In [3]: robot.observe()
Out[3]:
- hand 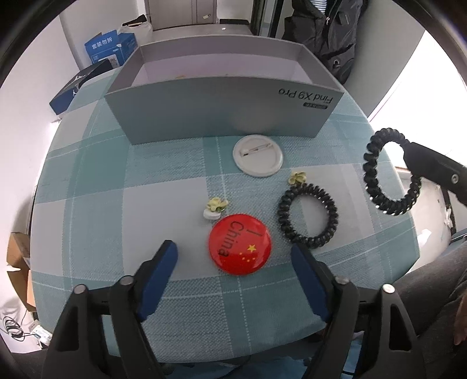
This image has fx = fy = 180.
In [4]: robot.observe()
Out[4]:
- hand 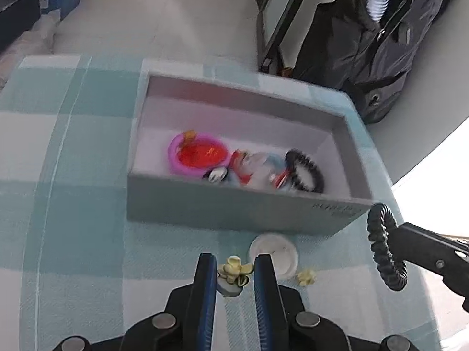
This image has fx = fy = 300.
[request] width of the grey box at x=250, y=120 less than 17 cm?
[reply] yes
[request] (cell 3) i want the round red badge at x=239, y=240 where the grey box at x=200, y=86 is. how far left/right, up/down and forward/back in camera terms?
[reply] left by 2.5 cm, up by 10.0 cm and back by 1.5 cm
